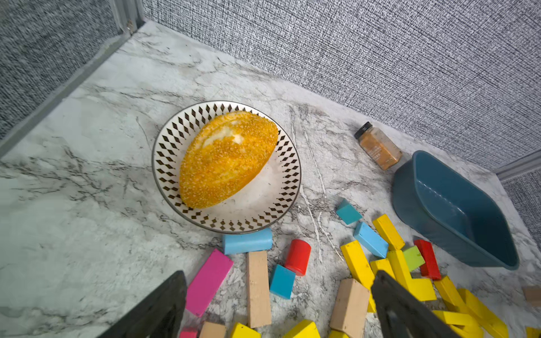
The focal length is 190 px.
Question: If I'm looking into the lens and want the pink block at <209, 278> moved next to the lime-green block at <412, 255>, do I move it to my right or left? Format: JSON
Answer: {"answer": "left"}

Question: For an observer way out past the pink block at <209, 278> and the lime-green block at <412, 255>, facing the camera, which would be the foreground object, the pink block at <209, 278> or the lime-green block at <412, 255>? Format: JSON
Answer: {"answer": "the lime-green block"}

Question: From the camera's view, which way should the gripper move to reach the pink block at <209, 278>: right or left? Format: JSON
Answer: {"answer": "left"}

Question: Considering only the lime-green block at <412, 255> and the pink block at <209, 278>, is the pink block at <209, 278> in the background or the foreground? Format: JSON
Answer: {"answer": "the foreground"}

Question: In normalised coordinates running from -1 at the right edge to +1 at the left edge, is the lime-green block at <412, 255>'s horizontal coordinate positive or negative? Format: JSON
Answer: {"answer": "negative"}

